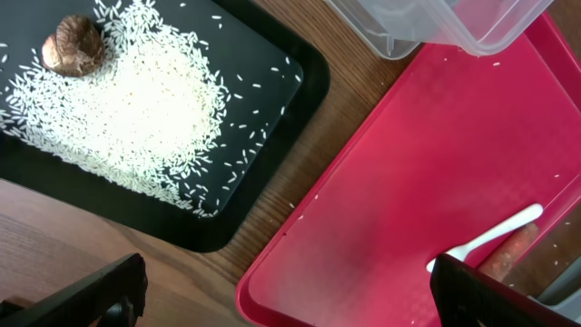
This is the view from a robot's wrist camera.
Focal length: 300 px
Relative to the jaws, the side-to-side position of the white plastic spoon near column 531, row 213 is 11.6 in to the right.
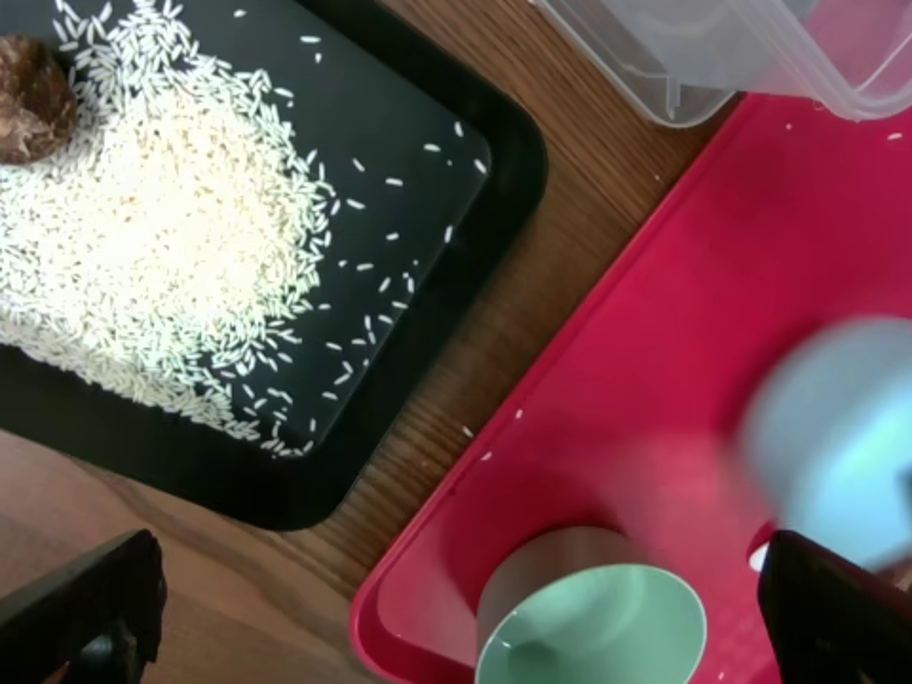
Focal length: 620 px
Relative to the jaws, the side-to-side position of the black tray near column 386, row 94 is 1.2 in to the left.
